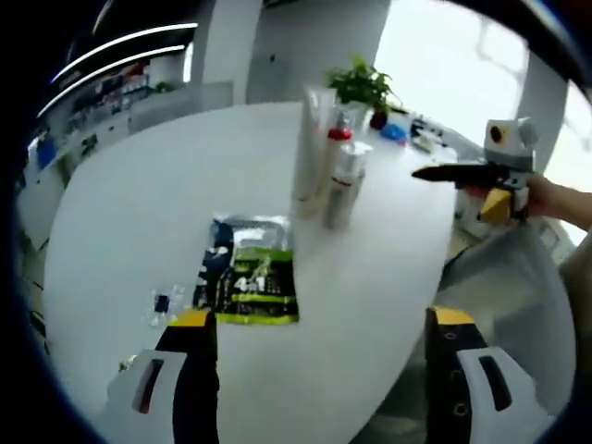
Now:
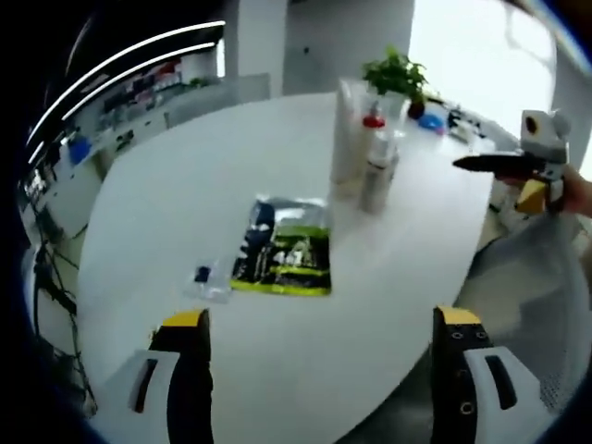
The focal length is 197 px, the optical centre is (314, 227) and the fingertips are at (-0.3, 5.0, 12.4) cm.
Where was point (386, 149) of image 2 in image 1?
[352, 164]
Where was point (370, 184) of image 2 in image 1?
[335, 201]
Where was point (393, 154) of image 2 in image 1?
[359, 169]
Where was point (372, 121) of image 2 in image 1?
[338, 134]
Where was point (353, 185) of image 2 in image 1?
[317, 202]
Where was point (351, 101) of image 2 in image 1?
[318, 112]
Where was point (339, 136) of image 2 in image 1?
[303, 149]
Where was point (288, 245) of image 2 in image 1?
[249, 270]
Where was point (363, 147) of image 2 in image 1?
[329, 161]
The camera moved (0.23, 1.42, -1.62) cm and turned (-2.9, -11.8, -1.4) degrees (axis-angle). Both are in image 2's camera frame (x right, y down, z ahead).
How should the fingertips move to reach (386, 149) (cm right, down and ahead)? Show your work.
Same point in image 1: (352, 164)
Lens distortion: too large to triangulate
Estimated depth ≈ 22.2 cm
Right of the camera ≈ 8.9 cm
Down from the camera ≈ -9.8 cm
From the fingertips = (right, down, depth) - fingertips = (8.9, -9.8, 22.2) - (-0.3, 5.0, 12.4) = (9.2, -14.8, 9.8) cm
Between the fingers? no
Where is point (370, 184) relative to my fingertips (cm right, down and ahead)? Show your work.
Same point in image 1: (335, 201)
Lens distortion: small
Without the rotation = (335, 201) rotated by (2.9, 11.8, 1.4) degrees = (379, 190)
Disparity in x = 379 - 370 = 9 px, too small to triangulate
Estimated depth ≈ 26.0 cm
Right of the camera ≈ 7.7 cm
Down from the camera ≈ -5.9 cm
From the fingertips = (right, down, depth) - fingertips = (7.7, -5.9, 26.0) - (-0.3, 5.0, 12.4) = (8.0, -10.9, 13.6) cm
Between the fingers? no
